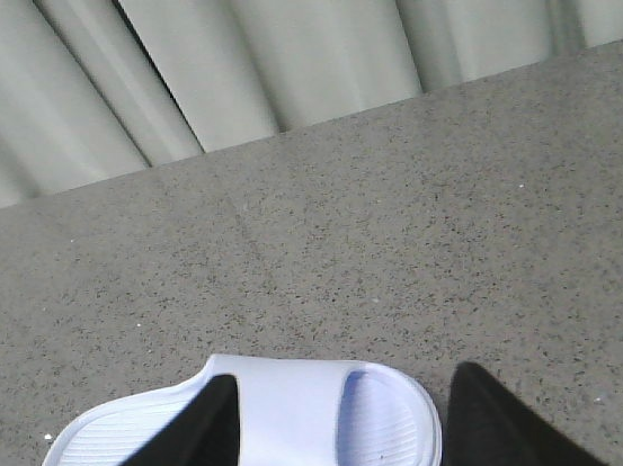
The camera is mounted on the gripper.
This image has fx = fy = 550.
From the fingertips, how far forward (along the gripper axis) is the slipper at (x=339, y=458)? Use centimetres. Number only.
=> 11.9
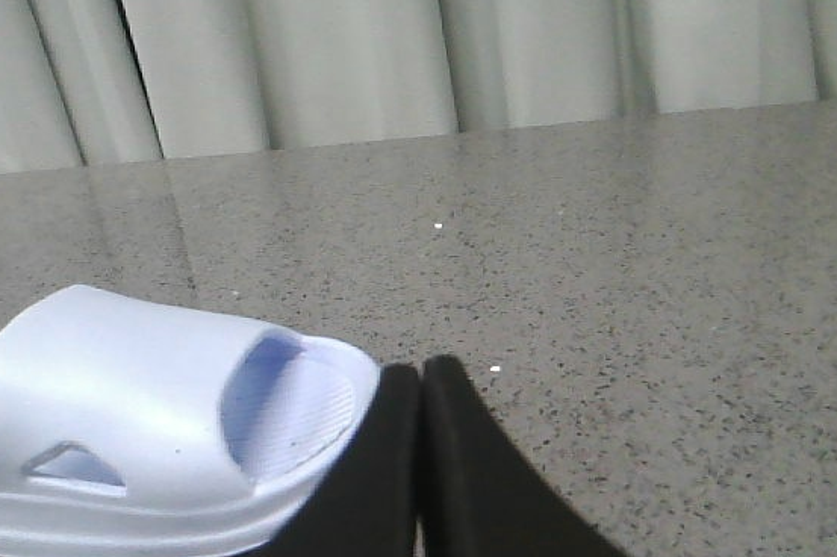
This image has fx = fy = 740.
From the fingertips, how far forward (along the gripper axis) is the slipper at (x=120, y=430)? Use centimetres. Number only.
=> 8.6
